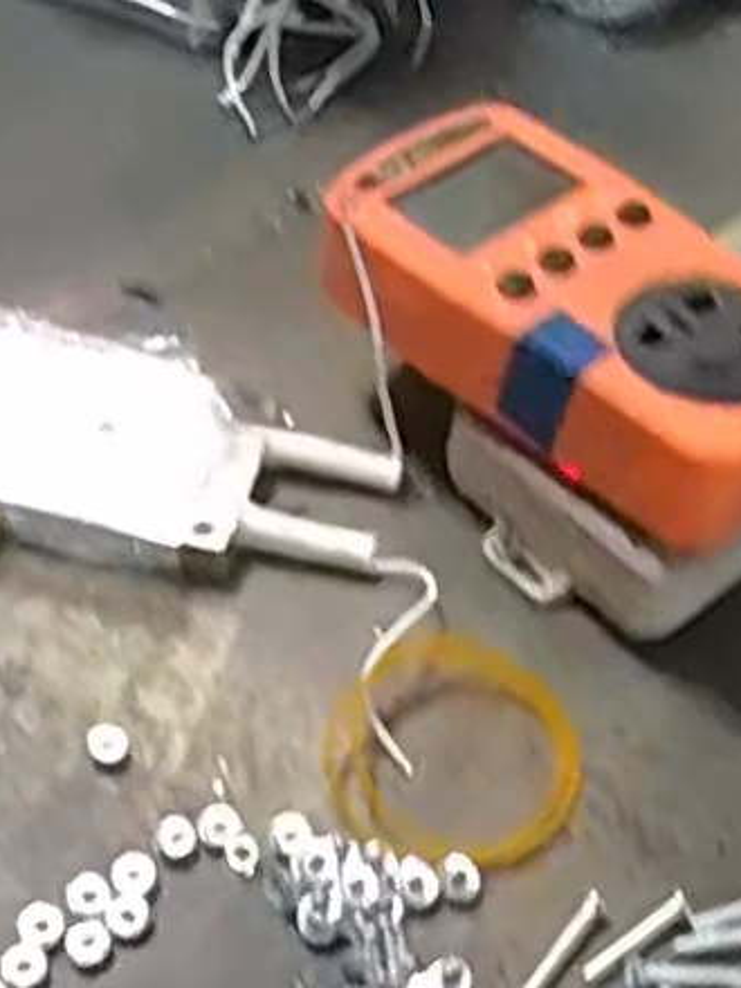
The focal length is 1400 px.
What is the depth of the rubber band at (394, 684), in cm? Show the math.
Edges: (320, 756), (582, 756)
Real span ≈ 5.9 cm
Apparent span = 582 − 320 = 262 px
Depth = focal length × real span / apparent span = 1400 × 5.9 / 262 = 31.5 cm
